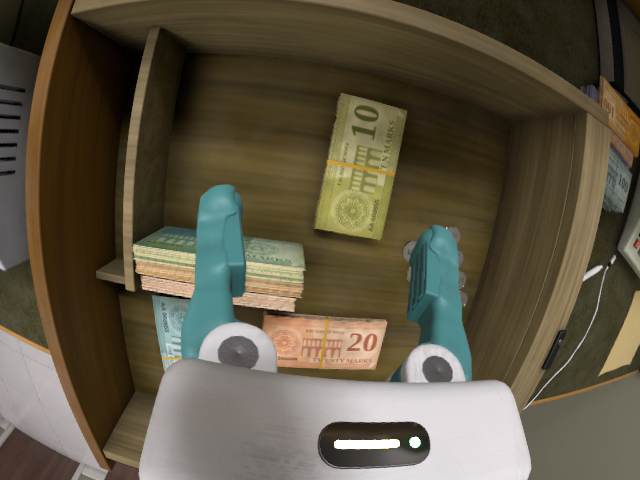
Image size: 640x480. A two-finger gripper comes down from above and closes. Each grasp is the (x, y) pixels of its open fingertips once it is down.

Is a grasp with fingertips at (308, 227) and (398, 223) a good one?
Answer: No

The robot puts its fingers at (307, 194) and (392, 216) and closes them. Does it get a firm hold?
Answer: Yes

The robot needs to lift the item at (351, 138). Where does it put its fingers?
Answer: [[313, 158], [401, 177]]

